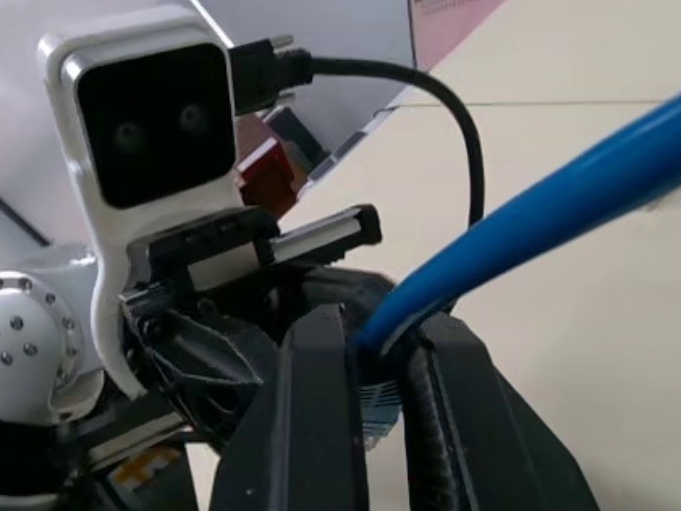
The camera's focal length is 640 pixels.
Prompt: What depth does the camera see point (303, 435) at, in centimetres?
Response: 6.4 cm

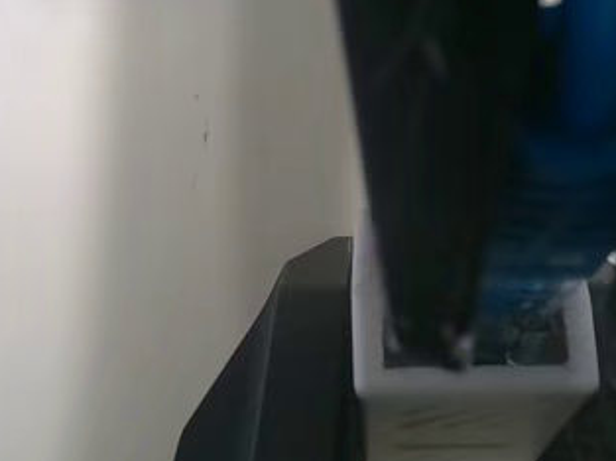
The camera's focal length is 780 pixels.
Prompt: What depth does the camera see point (264, 174) at, in centimetres?
Response: 11.1 cm

